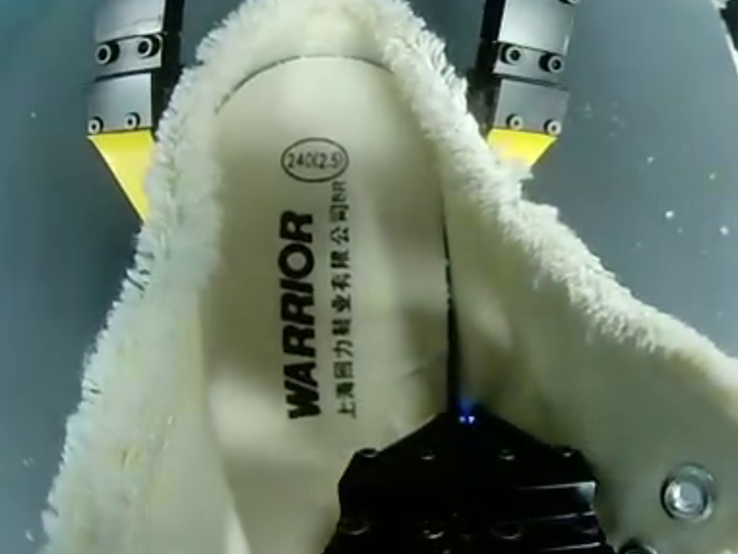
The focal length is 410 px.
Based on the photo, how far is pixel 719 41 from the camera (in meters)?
0.168

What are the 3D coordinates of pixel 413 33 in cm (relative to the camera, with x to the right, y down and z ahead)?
(0.8, -5.7, 8.4)

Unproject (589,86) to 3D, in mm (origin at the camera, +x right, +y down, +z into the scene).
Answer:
(90, -82, 141)

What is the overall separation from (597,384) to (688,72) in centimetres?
21.0

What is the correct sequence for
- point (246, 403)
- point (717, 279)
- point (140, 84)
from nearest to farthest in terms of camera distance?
point (140, 84)
point (246, 403)
point (717, 279)

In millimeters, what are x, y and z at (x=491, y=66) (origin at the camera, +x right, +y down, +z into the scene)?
(28, -53, 89)

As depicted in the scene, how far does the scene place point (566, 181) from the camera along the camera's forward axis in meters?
0.136

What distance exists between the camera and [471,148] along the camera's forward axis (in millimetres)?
84

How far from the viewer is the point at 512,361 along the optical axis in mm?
90

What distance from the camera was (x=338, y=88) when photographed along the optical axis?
10.1 cm

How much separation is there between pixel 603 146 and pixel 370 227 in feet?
0.355

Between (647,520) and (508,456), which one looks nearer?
(647,520)

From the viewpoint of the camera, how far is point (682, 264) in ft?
0.470

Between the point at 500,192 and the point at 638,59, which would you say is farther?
the point at 638,59

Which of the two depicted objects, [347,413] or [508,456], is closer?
[508,456]

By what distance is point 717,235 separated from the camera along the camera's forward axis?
5.87 inches

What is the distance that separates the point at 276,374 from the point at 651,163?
0.170 meters

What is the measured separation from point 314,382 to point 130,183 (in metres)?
0.068

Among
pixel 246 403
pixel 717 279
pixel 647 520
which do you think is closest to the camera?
pixel 647 520

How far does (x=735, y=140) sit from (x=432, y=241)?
21.5 cm

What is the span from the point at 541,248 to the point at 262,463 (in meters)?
0.085

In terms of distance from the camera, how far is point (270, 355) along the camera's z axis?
0.098 m

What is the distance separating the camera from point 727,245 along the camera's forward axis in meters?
0.151
